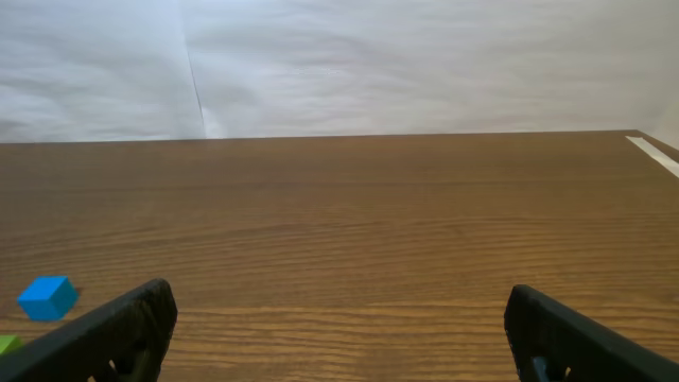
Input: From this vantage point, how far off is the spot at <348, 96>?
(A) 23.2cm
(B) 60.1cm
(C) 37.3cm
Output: B
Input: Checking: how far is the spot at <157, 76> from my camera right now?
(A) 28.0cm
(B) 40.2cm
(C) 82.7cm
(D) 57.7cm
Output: D
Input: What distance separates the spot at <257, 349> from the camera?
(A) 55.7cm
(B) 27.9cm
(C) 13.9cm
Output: B
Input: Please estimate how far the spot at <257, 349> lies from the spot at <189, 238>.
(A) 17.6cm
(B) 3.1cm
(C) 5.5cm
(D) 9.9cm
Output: A
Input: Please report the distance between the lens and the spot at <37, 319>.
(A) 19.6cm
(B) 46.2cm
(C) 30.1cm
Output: C
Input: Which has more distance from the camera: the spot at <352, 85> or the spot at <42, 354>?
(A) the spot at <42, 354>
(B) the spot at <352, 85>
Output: B
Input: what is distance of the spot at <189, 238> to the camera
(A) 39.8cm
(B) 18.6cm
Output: A
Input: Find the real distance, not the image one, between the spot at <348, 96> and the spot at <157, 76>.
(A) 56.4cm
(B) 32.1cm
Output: B
